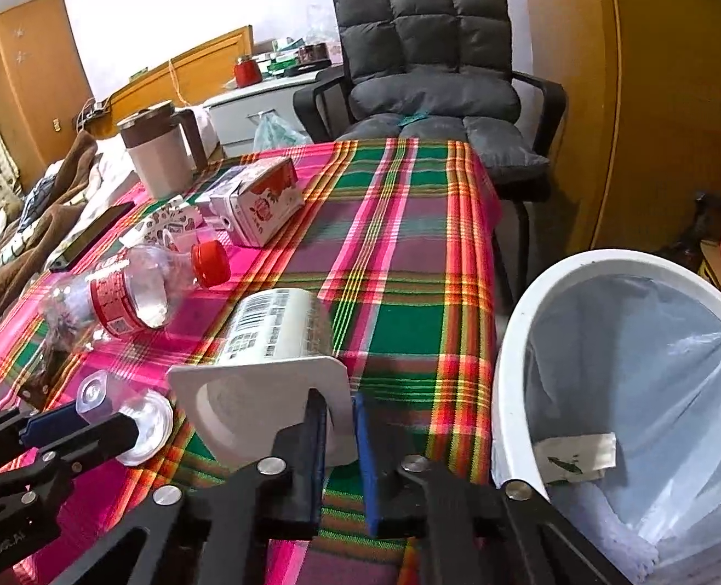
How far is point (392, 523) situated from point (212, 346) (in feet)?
0.527

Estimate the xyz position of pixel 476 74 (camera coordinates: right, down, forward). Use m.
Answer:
(0.282, -0.518, 0.645)

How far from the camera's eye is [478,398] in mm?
140

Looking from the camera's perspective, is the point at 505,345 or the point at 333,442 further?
the point at 505,345

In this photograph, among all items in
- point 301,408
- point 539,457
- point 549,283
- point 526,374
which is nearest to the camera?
point 301,408

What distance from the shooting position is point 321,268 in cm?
22.6

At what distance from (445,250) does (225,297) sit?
0.499 feet

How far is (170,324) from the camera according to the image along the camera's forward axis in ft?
0.680

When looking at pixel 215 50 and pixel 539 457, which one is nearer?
pixel 539 457

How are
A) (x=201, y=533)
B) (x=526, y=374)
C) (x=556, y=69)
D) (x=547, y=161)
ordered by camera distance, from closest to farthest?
(x=201, y=533) → (x=526, y=374) → (x=547, y=161) → (x=556, y=69)

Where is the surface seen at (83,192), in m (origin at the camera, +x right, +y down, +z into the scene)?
(-1.095, -0.431, 0.973)

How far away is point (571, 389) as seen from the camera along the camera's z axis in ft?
0.756

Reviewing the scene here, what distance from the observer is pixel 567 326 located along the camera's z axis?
200 millimetres

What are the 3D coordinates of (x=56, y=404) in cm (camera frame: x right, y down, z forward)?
(-22.3, 7.9, 16.2)

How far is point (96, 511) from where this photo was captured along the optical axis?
0.106m

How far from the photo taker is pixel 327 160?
0.386 m

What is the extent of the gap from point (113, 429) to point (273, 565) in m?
0.091

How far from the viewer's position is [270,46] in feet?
3.473

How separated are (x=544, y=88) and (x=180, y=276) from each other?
68.5 cm

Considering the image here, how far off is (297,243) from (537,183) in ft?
1.517

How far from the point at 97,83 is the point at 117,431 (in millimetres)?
2455

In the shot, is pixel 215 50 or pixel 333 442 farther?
pixel 215 50

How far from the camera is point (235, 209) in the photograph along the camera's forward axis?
0.766 feet
